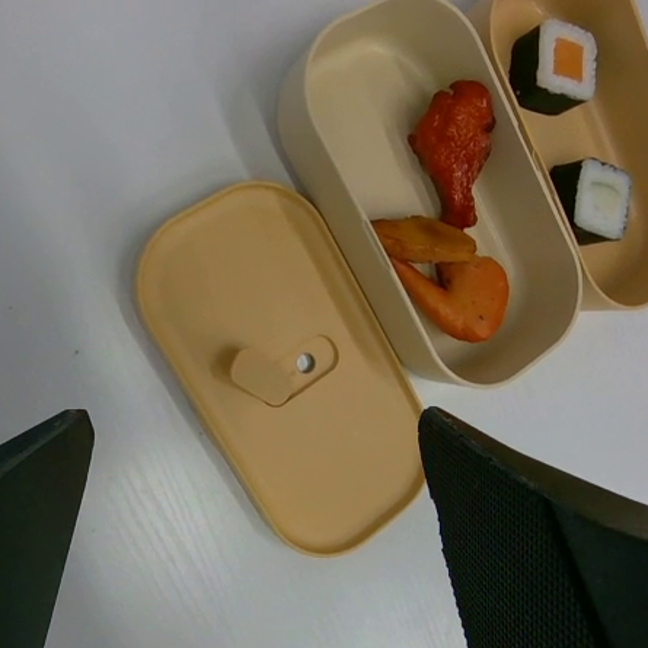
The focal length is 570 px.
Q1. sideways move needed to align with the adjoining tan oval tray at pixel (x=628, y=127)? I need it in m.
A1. 0.223 m to the right

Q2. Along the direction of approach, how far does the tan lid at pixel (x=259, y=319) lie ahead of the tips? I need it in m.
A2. approximately 0.108 m

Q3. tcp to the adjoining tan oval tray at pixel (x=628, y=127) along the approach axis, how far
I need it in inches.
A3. approximately 9.3 in

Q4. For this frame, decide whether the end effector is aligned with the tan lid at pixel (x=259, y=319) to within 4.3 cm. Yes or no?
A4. no

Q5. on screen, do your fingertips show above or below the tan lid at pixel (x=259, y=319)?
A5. below

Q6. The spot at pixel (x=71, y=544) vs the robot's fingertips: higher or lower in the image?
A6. lower

